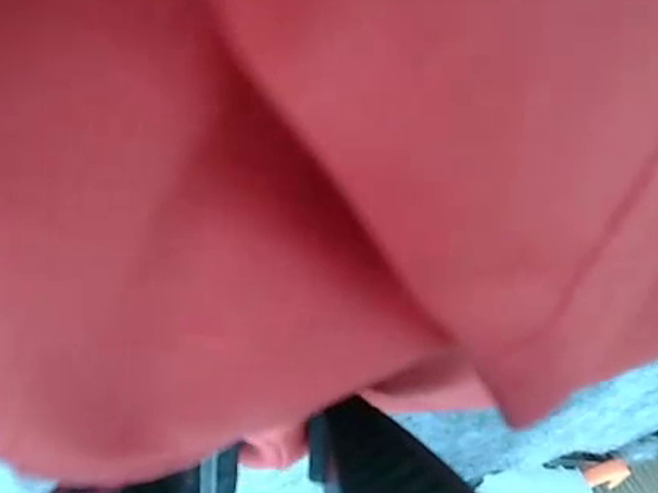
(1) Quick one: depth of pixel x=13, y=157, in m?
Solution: Roughly 0.066 meters from the viewpoint.
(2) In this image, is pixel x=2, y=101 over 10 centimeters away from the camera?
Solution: nope
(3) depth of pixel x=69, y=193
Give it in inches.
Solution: Roughly 2.8 inches from the viewpoint.
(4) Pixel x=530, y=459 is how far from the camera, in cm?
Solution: Approximately 20.4 centimeters.
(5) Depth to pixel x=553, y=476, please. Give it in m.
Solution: Close to 0.223 meters.
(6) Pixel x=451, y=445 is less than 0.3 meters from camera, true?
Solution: yep
